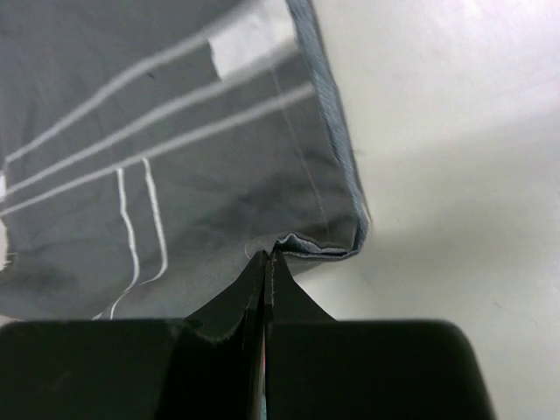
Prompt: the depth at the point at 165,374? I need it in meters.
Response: Its depth is about 0.031 meters.

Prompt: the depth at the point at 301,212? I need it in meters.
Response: Its depth is about 0.215 meters.

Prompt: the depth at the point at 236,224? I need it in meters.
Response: Its depth is about 0.257 meters.

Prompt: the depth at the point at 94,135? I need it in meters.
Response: Its depth is about 0.311 meters.

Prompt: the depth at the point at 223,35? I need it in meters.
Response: Its depth is about 0.199 meters.

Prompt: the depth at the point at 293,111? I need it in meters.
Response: Its depth is about 0.198 meters.

